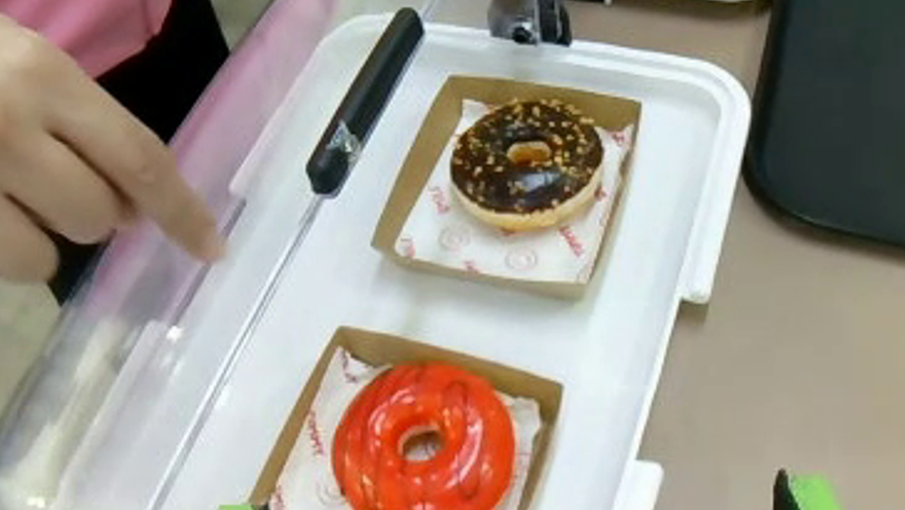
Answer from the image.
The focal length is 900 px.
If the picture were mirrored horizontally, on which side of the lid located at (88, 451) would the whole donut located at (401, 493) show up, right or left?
Left
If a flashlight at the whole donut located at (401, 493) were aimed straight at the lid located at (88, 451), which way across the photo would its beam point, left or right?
Left
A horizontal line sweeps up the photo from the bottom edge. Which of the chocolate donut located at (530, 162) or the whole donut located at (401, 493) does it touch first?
The whole donut
